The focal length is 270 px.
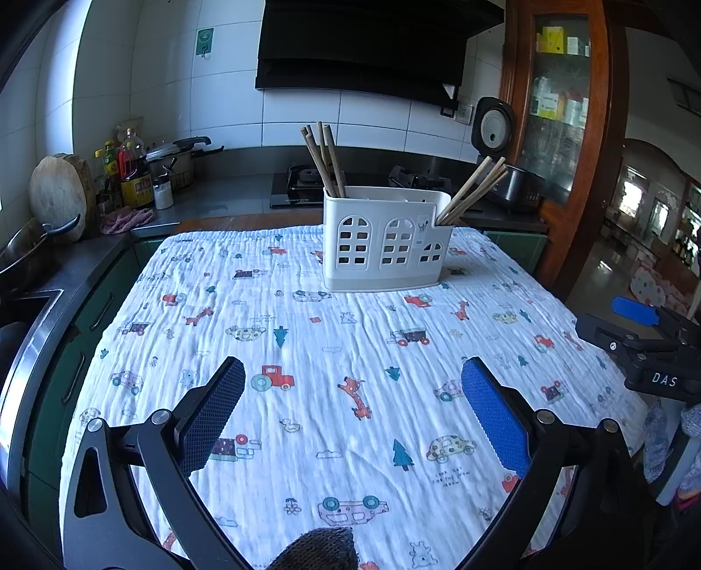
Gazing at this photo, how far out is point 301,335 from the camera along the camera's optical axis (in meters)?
0.321

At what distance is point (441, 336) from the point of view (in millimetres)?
339

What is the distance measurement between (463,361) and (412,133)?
3.829 feet

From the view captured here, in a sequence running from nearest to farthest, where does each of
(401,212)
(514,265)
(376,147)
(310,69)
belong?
(401,212) < (514,265) < (310,69) < (376,147)

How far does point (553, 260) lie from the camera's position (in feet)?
3.175

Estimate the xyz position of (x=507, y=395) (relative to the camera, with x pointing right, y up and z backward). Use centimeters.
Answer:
(5.4, -3.9, -7.8)

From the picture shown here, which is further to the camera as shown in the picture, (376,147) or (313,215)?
(376,147)

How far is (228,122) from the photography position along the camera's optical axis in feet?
3.002

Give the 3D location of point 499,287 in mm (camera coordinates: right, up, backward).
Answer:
(276, -7, -459)

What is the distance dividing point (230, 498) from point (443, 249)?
16.48 inches

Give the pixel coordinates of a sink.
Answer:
(26, 316)

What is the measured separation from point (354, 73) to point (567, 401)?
122.7 cm

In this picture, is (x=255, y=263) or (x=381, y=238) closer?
(x=381, y=238)

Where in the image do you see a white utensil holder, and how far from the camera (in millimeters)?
(384, 239), 365 millimeters

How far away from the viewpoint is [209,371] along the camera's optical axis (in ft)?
0.854

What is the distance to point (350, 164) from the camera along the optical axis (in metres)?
1.142

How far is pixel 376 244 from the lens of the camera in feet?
1.205

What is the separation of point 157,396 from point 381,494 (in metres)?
0.244

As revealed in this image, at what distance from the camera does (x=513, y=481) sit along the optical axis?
173mm

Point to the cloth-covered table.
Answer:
[307,351]
